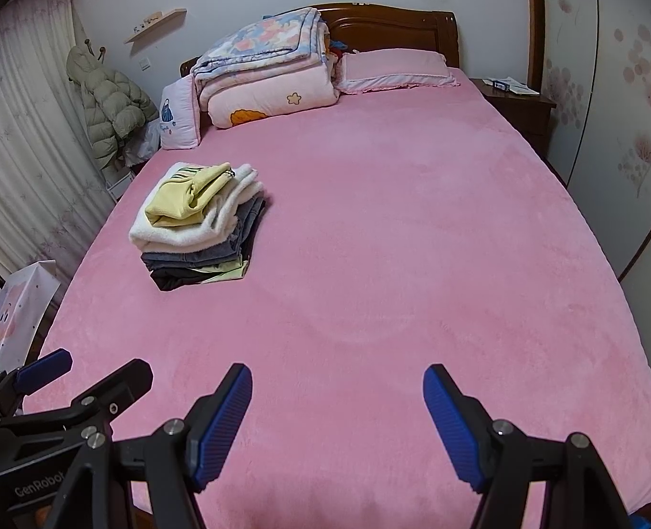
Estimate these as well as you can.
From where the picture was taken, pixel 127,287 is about 26.9 inches away.
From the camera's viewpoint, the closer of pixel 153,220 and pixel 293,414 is pixel 293,414.
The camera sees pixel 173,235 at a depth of 21.7 inches.
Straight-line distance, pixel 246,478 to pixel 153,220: 20.6 inches.
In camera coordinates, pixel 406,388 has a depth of 14.9 inches.
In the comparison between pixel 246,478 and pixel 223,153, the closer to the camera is pixel 246,478.
